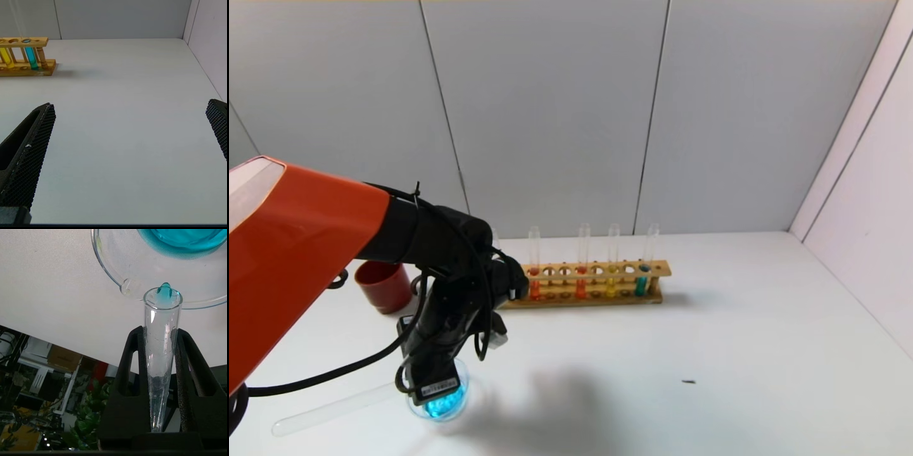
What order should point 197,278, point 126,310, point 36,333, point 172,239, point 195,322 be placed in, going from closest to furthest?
point 172,239 < point 197,278 < point 195,322 < point 126,310 < point 36,333

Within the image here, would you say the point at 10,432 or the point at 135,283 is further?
the point at 10,432

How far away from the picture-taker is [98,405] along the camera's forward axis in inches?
90.05

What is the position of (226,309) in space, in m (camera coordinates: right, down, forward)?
(0.111, -0.032, 0.185)

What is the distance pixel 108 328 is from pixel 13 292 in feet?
0.456

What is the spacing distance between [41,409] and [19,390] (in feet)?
1.177

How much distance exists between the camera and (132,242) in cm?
14.5

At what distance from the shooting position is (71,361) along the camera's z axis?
2.477 meters

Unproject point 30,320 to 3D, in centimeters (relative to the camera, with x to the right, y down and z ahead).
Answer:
(-14.8, -4.0, 39.0)

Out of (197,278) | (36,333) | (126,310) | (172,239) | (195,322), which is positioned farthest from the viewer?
(36,333)

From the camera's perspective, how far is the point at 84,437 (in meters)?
2.241

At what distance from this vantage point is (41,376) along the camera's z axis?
277.5cm

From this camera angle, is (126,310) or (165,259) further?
(126,310)

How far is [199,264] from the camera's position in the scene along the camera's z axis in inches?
5.84

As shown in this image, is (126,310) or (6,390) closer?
(126,310)

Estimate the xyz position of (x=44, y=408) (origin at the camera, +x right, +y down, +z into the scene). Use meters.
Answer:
(-0.876, 0.855, 2.795)

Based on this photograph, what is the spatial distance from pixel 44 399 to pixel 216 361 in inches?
109.60

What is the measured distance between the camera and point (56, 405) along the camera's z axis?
2.863 meters

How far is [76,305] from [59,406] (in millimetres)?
2847

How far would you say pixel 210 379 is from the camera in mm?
84

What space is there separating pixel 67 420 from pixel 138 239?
310.6cm

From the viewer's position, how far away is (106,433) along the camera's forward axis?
0.070 metres

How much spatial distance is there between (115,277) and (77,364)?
242.7 centimetres
